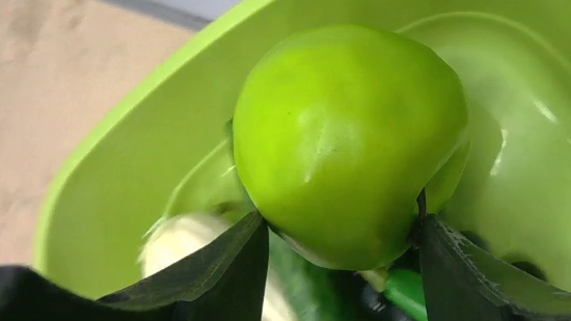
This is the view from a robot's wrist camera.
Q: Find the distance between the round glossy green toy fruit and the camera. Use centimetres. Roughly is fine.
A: approximately 12 cm
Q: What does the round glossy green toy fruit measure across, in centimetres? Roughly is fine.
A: approximately 7 cm
